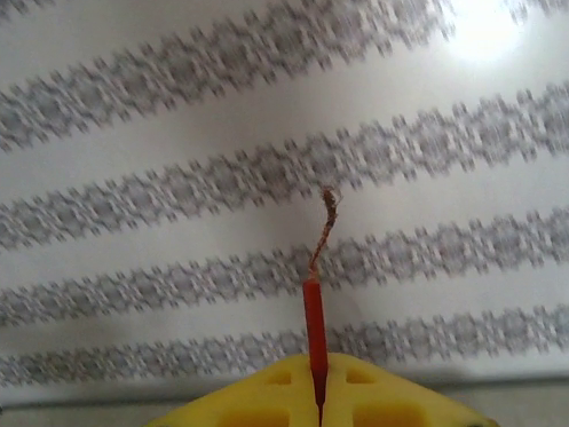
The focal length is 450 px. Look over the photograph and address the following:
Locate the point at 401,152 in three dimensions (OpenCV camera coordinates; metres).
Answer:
(0.123, -0.064, 0.465)

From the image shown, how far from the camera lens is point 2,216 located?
0.638 m

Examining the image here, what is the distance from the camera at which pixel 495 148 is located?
1.442 ft

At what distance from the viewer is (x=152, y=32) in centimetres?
46.6

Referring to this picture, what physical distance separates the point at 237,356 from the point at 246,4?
1.580 ft

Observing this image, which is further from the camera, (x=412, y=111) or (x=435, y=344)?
(x=435, y=344)

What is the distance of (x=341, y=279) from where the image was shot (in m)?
0.564

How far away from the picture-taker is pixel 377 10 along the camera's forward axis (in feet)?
1.328

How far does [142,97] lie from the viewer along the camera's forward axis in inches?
19.86

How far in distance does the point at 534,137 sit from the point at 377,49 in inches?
6.96

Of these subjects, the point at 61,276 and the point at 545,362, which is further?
the point at 61,276

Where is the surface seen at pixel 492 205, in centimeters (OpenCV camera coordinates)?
(22.4, -0.9, 47.0)

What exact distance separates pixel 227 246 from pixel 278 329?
0.474 ft

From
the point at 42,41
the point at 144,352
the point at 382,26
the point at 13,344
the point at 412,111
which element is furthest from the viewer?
the point at 13,344

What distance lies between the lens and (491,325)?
1.795 ft

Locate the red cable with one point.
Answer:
[314,324]

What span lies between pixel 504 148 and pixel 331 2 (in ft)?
0.725

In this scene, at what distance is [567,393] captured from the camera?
0.525m
